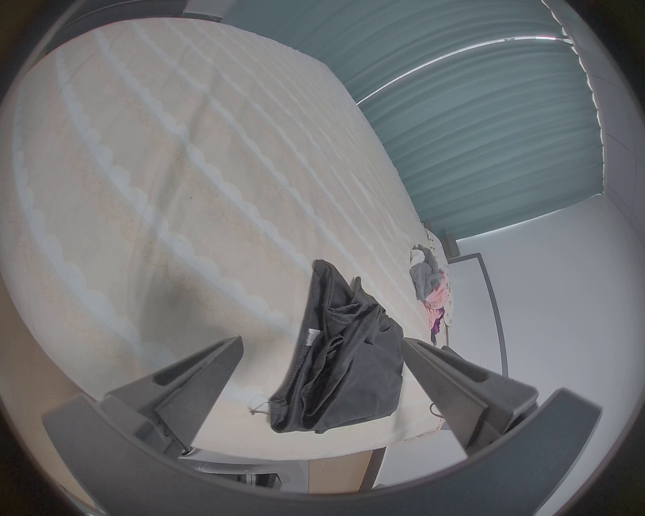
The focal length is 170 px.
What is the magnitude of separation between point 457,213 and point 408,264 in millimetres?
1496

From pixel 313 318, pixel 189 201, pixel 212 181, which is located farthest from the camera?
pixel 313 318

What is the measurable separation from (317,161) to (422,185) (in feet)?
5.192

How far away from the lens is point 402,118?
1.101m

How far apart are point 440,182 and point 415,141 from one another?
45.4cm

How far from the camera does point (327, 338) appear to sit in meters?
0.190

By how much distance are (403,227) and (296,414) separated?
2.495 ft

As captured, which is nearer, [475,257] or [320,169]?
[320,169]

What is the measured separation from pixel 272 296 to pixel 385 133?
1.635m

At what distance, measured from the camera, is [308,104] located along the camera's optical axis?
1.178 ft

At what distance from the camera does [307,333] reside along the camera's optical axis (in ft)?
0.623

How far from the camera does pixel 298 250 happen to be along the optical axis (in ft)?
0.716

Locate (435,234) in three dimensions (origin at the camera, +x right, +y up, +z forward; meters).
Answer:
(1.336, 0.279, 1.830)

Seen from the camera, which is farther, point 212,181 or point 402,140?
point 402,140

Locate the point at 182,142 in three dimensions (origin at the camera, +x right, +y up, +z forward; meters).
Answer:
(-0.141, 0.117, 0.126)

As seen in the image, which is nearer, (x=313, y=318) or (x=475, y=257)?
(x=313, y=318)

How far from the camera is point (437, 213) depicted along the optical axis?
161.9 centimetres

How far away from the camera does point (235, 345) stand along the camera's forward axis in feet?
0.272

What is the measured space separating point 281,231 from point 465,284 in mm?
1829

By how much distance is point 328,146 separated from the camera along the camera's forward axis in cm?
36.7

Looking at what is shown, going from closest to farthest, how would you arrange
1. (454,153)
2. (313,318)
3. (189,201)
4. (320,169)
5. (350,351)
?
(189,201) → (350,351) → (313,318) → (320,169) → (454,153)

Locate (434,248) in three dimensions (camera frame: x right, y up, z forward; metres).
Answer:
(0.951, 0.084, 1.324)

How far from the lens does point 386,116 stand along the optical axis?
3.704ft
